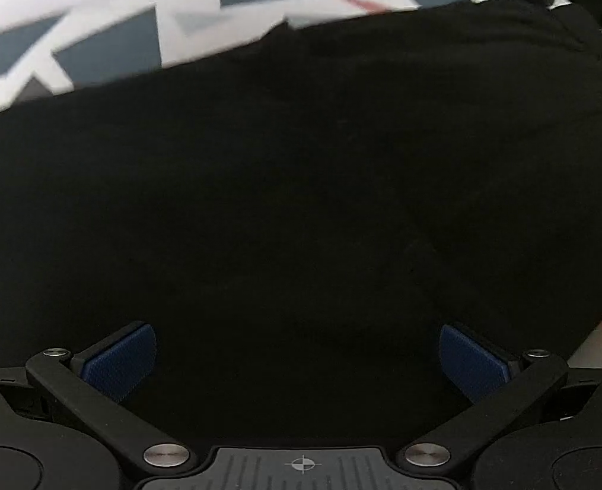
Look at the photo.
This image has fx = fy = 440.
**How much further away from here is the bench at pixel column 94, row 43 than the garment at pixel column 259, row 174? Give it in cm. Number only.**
10.9

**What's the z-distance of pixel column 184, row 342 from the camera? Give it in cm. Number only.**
17.2

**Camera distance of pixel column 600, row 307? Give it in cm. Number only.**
18.5

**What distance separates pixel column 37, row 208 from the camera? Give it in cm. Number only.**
19.8

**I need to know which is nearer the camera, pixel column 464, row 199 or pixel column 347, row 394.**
pixel column 347, row 394

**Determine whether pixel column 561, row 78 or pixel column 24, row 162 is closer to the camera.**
pixel column 24, row 162

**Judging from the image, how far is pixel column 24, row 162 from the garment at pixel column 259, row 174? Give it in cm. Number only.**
13.4

